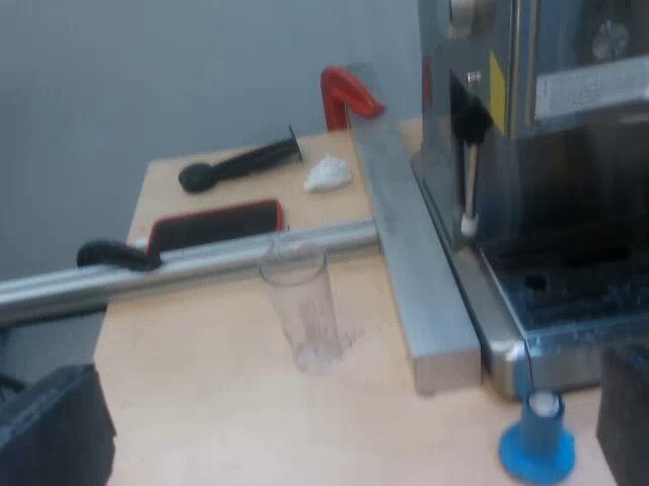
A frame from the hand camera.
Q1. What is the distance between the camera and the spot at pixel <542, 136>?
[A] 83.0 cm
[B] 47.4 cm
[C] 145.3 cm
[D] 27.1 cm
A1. [B] 47.4 cm

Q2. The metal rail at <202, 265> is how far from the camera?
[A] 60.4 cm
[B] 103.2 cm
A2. [A] 60.4 cm

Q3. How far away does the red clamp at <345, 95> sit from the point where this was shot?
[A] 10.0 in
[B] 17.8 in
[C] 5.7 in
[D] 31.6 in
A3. [D] 31.6 in

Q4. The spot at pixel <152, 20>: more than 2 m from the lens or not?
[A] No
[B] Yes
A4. [A] No

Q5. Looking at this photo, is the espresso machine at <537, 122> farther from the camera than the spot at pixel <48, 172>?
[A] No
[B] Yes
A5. [A] No

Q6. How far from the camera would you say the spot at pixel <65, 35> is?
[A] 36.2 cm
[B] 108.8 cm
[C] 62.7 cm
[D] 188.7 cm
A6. [B] 108.8 cm

